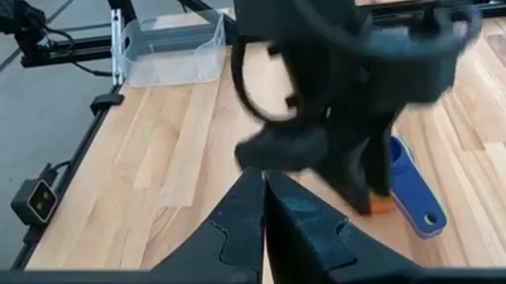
Where's the blue handle relative to the claw, left or right? right
What's the remaining forward stroke to the blue handle, in cm? Number only. 24.7
Report the blue handle's offset above or below the gripper's aim line in the gripper's own frame. Measure in cm. Number only. Use signs: + is down. 16.0
